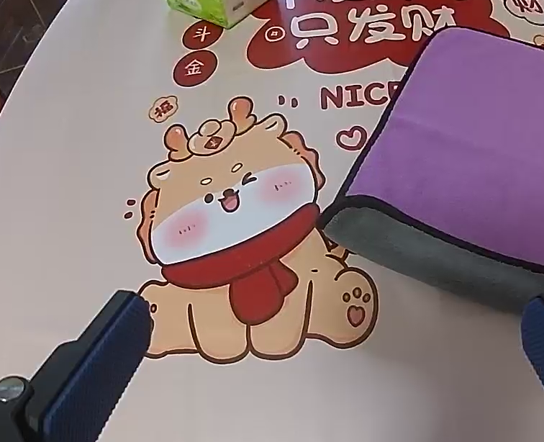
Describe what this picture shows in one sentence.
A folded purple and grey cloth with dark edging lies on a white surface printed with a winking cartoon animal and red Chinese lettering, with dark gripper fingers at the edges of the view.
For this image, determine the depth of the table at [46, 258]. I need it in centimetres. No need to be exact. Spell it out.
forty-one centimetres
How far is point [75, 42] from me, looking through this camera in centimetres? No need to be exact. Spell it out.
sixty centimetres
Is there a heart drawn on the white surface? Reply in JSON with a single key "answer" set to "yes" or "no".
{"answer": "yes"}
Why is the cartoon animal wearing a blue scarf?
The cartoon animal's scarf is red, not blue.
